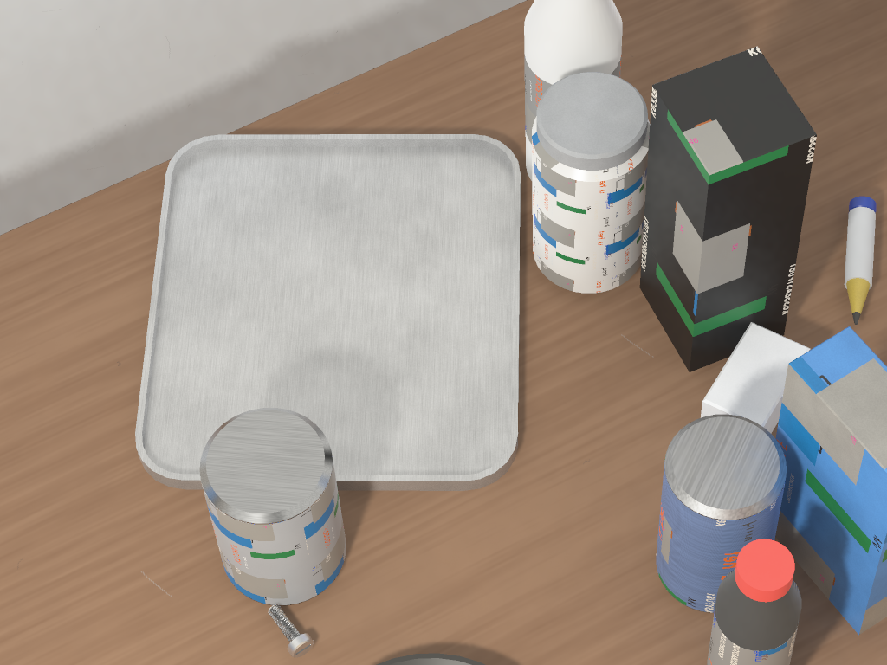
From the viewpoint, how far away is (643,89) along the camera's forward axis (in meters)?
1.512

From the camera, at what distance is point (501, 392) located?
138.2 cm

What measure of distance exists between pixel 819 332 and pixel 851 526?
8.34 inches

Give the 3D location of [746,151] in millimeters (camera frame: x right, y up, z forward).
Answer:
(166, 99, 1224)

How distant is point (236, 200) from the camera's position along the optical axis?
4.825ft

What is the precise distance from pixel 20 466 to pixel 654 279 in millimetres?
407

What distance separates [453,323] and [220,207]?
18.0 cm

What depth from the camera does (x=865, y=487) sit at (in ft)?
3.858

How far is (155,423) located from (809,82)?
1.633 ft

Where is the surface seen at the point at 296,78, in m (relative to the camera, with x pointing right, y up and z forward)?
(-0.121, 0.210, 1.846)

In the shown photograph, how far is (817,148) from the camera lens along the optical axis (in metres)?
1.479

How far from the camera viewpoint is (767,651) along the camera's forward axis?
1.195m

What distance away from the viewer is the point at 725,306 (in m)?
1.340

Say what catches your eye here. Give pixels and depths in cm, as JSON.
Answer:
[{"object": "can", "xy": [715, 503], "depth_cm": 120.0}, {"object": "jar", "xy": [589, 182], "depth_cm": 131.8}]

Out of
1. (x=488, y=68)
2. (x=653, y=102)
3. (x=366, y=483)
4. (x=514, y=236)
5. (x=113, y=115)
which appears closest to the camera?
(x=653, y=102)

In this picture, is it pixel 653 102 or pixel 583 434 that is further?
pixel 583 434

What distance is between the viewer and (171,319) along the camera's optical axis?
1.421 m

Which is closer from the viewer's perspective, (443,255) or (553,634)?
(553,634)
